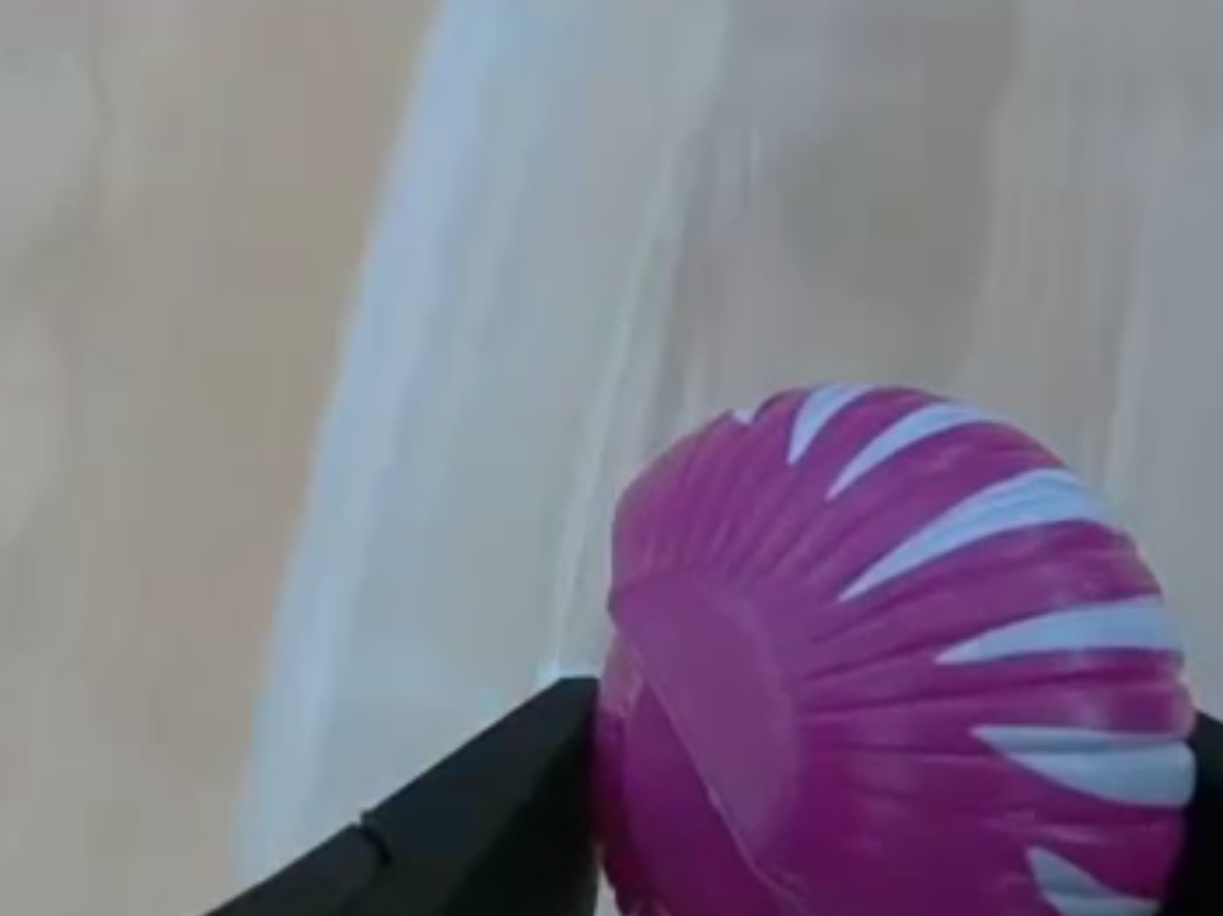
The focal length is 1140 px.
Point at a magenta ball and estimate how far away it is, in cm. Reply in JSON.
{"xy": [899, 767], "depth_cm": 7.5}
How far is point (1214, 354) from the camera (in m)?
0.178
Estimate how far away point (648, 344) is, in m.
0.179
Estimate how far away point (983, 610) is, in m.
0.078
